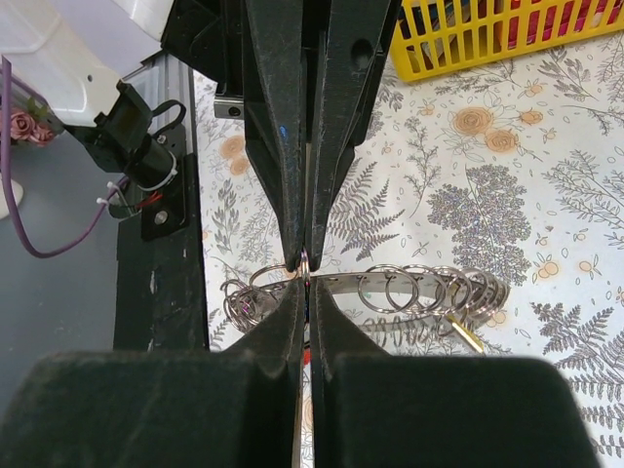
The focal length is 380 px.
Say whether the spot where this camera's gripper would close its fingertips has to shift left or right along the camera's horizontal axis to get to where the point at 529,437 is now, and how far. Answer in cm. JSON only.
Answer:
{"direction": "right", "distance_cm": 1.8}

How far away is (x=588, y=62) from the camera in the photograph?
39.0 cm

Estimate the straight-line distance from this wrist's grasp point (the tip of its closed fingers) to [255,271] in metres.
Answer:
0.272

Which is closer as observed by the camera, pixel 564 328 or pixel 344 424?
pixel 344 424

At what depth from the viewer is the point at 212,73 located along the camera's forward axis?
268mm

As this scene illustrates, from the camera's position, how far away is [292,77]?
0.425 feet

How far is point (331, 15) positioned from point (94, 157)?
1.374 ft

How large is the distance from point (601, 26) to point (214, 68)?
1.273ft

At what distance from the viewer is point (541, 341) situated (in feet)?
0.961

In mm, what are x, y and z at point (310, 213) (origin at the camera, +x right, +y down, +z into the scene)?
(-1, -9, 140)

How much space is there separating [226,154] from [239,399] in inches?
20.40

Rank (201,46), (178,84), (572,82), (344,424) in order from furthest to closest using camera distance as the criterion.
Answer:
1. (178,84)
2. (572,82)
3. (201,46)
4. (344,424)

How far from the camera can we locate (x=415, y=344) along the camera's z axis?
1.064 feet

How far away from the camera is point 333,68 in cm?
13.2

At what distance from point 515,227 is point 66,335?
1.718ft

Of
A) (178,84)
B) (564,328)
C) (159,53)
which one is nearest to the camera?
(564,328)

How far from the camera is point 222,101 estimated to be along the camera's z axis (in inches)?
7.24

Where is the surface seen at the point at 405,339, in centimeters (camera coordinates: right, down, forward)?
(8.0, 8.7, 32.9)

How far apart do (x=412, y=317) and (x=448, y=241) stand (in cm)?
8.0

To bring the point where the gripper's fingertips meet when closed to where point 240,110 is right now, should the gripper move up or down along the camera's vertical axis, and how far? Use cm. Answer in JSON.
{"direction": "up", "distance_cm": 8.2}

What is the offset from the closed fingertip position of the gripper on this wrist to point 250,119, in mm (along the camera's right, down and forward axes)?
(-27, -73, 26)

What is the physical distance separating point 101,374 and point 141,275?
48.4 cm

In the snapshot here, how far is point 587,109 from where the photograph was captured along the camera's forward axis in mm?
367

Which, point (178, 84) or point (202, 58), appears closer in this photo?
point (202, 58)

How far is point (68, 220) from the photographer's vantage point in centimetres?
58.5

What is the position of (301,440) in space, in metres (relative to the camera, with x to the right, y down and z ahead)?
(-0.002, 0.044, 0.082)
